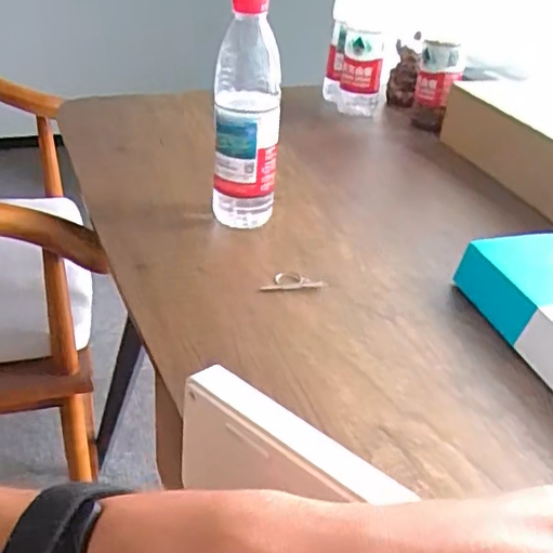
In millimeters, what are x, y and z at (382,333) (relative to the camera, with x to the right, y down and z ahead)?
(91, 50, 551)

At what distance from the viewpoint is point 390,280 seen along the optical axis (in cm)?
62.1

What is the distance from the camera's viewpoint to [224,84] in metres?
0.669

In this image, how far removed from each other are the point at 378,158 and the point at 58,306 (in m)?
0.510

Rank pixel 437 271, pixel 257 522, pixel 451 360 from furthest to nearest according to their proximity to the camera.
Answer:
pixel 437 271, pixel 451 360, pixel 257 522

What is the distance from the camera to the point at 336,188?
0.826 metres

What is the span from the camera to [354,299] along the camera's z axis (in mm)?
591

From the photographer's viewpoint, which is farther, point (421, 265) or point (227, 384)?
point (421, 265)

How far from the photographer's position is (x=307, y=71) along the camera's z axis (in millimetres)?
1154

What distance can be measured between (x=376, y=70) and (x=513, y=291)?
0.604 meters

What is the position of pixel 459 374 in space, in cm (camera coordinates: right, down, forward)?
(14.6, 7.9, 51.3)

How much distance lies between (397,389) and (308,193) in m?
0.361

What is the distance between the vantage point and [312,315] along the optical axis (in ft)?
1.847

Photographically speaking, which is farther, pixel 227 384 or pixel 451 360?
pixel 451 360

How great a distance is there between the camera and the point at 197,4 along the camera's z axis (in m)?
0.801

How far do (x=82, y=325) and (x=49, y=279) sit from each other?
0.469 feet

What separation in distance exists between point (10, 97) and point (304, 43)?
1.781ft

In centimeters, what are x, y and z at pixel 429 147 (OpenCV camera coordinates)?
(23.0, -19.3, 99.2)

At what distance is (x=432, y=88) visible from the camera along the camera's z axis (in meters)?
0.996

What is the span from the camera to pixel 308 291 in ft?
1.957

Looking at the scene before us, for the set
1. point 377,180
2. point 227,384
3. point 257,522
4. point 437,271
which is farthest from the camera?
point 377,180

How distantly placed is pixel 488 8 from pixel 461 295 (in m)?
0.858

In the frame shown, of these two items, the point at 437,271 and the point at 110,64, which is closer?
the point at 437,271
